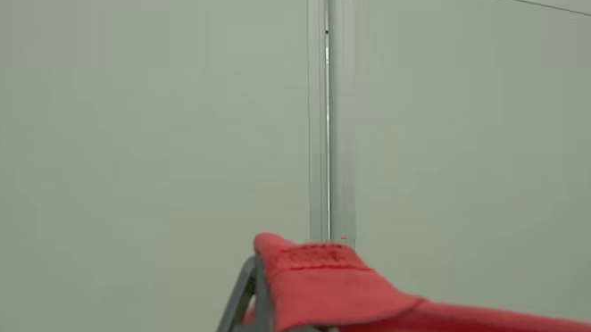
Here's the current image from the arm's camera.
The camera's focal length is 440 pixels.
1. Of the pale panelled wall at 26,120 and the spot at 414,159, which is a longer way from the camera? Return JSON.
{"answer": "spot at 414,159"}
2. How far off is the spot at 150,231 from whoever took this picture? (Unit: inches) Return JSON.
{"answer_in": 18.9}
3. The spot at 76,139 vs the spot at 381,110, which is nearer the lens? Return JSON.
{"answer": "spot at 76,139"}
